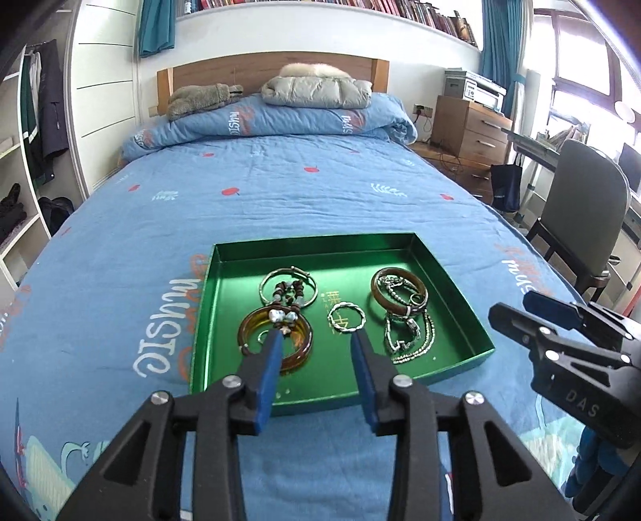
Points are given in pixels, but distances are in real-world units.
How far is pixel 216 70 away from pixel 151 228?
141.9cm

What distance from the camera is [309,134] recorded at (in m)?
1.06

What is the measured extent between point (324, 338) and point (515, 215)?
6.555 feet

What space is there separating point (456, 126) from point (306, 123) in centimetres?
108.9

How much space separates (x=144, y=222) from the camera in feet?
1.37

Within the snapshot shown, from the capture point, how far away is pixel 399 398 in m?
0.07

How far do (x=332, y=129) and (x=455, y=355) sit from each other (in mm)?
1136

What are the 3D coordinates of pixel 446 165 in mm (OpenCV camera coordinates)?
(848, -689, 1355)

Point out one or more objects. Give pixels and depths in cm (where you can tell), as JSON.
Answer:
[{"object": "silver bangle", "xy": [267, 283]}, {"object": "twisted silver ring", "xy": [347, 317]}, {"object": "brown bangle", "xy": [381, 299]}, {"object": "blue quilt", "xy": [281, 192], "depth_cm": 52.3}, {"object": "green tray", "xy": [208, 321], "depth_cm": 24.8}, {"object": "amber bangle", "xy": [303, 351]}]

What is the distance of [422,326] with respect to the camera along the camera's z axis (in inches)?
10.44

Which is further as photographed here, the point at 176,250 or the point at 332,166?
the point at 332,166

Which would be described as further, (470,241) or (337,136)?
(337,136)

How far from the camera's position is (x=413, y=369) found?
22.3cm

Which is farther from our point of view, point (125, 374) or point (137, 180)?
point (137, 180)

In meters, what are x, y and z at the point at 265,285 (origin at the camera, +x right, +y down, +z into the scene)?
(-0.065, 0.019, 0.303)

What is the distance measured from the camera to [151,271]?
0.31 m

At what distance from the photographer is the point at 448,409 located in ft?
0.21

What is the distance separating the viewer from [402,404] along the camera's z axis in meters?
0.07
